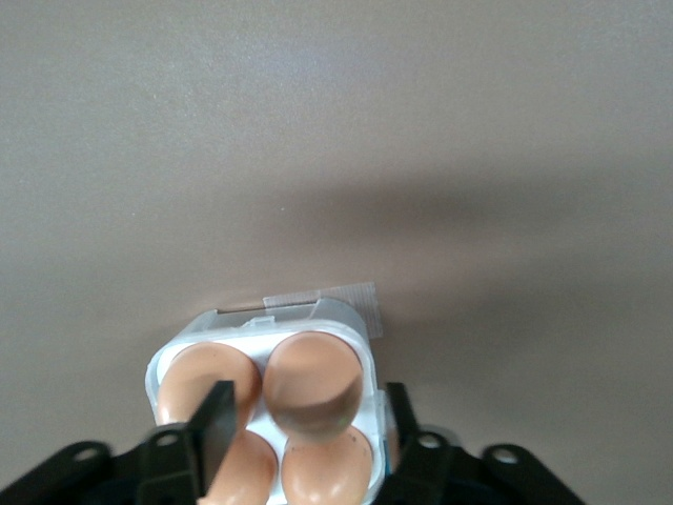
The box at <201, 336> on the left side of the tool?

Yes.

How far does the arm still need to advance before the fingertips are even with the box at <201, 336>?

0.8 inches.

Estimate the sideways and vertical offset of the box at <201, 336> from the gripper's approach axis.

Left: 2.0 inches, up: 0.8 inches.

